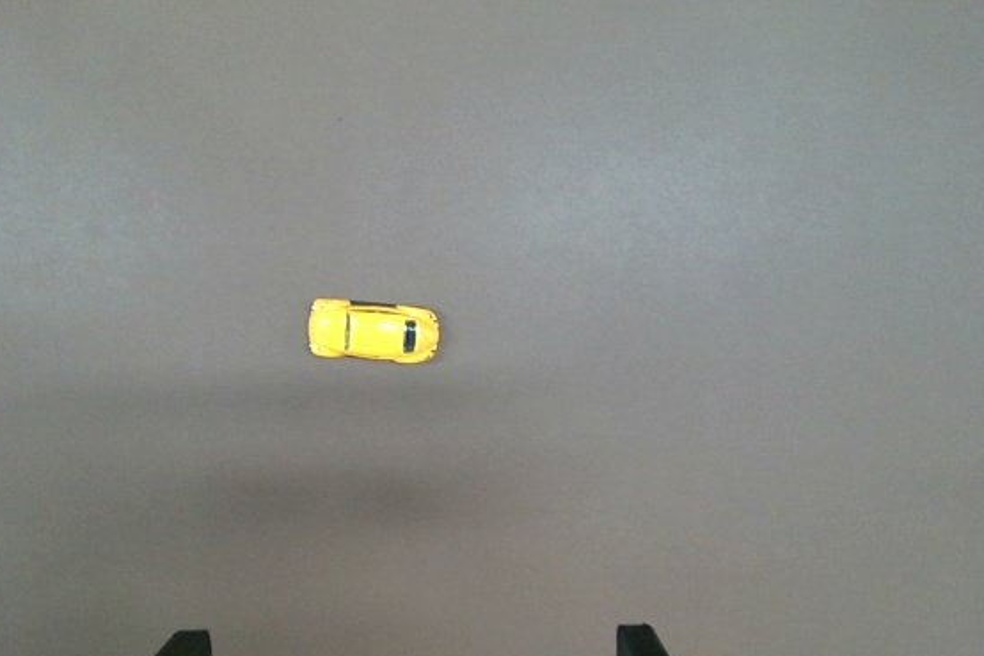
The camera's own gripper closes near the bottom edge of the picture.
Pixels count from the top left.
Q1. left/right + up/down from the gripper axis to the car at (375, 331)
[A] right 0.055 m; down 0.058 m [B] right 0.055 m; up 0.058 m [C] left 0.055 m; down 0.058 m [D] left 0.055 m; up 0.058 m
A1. D

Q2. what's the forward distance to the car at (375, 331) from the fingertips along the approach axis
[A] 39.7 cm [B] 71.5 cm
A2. A

